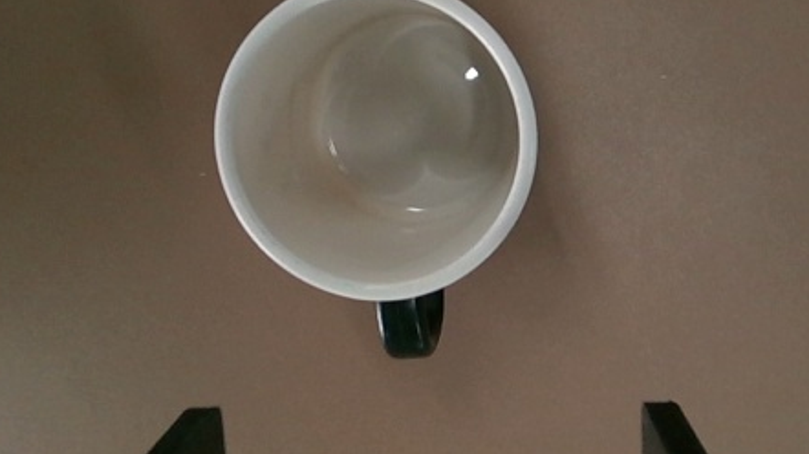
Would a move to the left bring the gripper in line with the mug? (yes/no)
yes
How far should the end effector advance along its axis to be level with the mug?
roughly 13.6 centimetres
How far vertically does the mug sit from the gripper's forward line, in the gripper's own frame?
up: 5.2 centimetres
